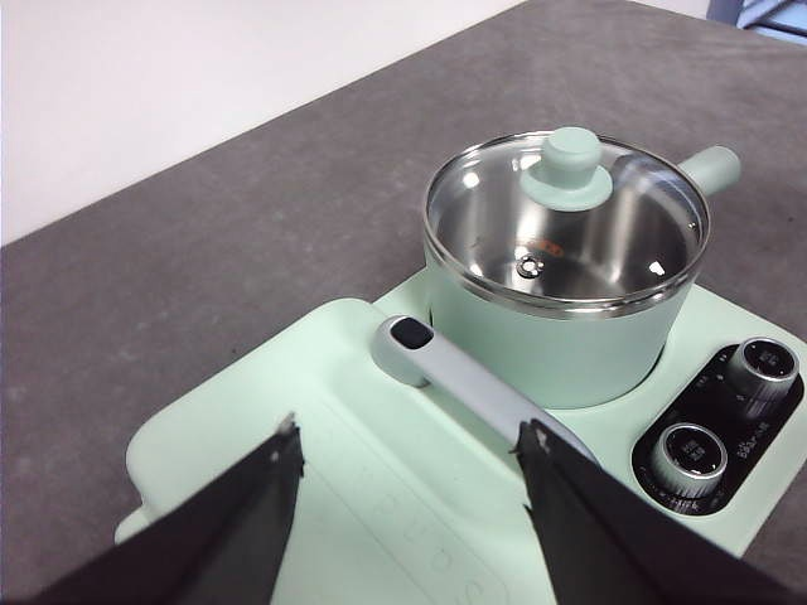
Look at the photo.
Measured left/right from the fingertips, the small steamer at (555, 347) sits 7.3 cm right.
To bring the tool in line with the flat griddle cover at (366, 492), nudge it left.
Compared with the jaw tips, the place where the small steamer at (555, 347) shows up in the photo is higher.
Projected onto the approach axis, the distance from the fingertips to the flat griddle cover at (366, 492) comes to 12.2 cm.
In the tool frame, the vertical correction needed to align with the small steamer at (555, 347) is 5.4 cm down.
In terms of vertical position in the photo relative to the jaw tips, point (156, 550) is further down.
